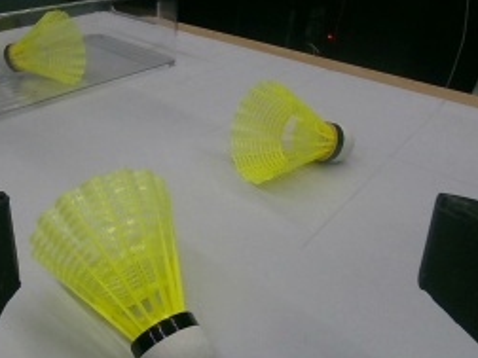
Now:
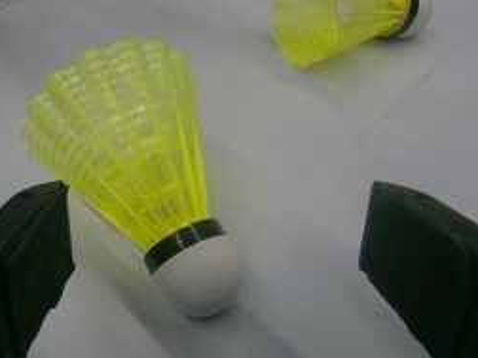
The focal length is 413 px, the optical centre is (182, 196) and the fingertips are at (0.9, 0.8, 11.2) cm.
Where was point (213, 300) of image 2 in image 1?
out of view
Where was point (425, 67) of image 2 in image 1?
[353, 186]
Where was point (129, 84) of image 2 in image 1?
[123, 202]
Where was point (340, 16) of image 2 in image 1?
[285, 144]
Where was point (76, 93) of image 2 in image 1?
[81, 209]
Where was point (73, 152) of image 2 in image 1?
[74, 255]
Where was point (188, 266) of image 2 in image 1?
[169, 351]
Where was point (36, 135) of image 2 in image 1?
[43, 241]
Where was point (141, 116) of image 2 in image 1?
[131, 227]
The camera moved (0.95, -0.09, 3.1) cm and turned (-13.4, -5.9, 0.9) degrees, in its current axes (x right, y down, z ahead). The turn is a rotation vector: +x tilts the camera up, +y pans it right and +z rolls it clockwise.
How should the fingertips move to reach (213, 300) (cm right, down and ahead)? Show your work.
Match in image 1: out of view, so can't triangulate
Estimated depth ≈ 11.8 cm
Right of the camera = (x - centre x) · depth / focal length = (213 - 182) · 11.8 / 413 = 0.9 cm
Down from the camera = (y - centre y) · depth / focal length = (300 - 196) · 11.8 / 413 = 3.0 cm
From the fingertips = (right, down, depth) - fingertips = (0.9, 3.0, 11.8) - (0.9, 0.8, 11.2) = (0.0, 2.2, 0.6) cm
Between the fingers? no
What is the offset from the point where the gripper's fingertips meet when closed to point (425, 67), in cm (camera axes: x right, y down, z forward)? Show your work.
Match in image 1: (353, 186)
Lens distortion: small, but there's too little parallax to triangulate reliably
Estimated depth ≈ 21.5 cm
Right of the camera ≈ 12.8 cm
Down from the camera ≈ -6.8 cm
From the fingertips = (right, down, depth) - fingertips = (12.8, -6.8, 21.5) - (0.9, 0.8, 11.2) = (11.9, -7.6, 10.3) cm
Between the fingers? no
